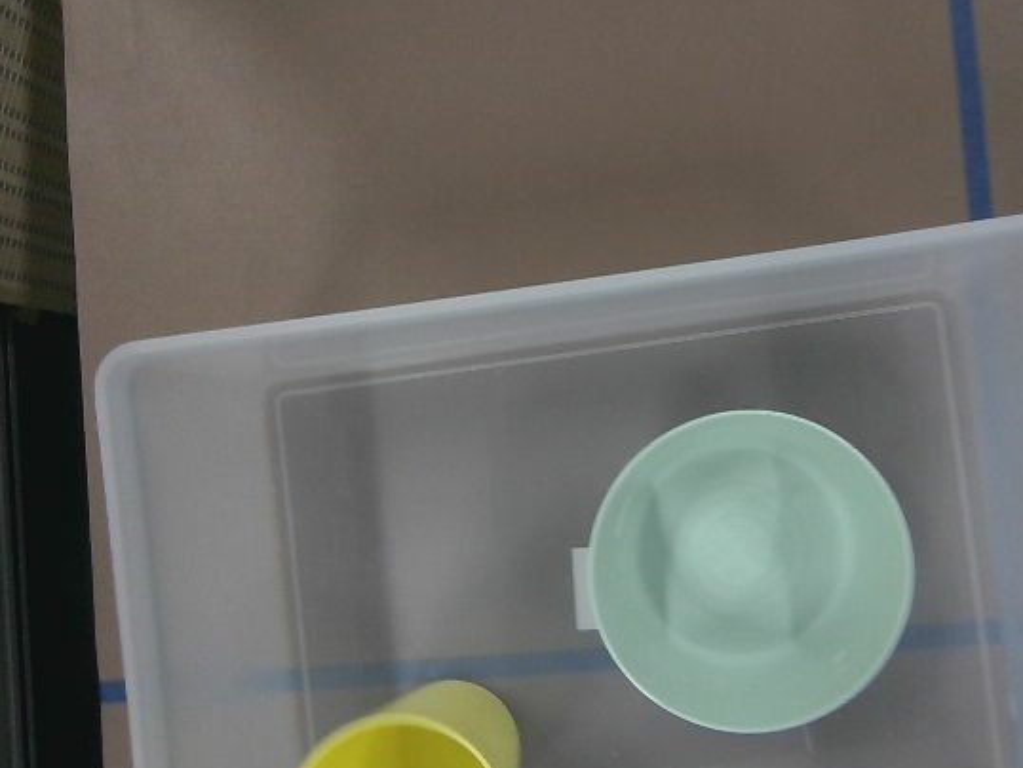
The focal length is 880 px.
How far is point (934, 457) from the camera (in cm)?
37.0
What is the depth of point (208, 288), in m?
0.39
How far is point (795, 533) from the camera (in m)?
0.37
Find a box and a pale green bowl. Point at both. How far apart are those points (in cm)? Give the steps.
Box: pixel (352, 499), depth ~ 38.0 cm
Pale green bowl: pixel (750, 556), depth ~ 37.0 cm
Difference in the image plane ~ 17.0 cm
Depth difference = 38.0 - 37.0 = 1.0 cm
Distance = sqrt(difference in the image plane**2 + depth difference**2) = sqrt(17.0**2 + 1.0**2) = 17.0 cm
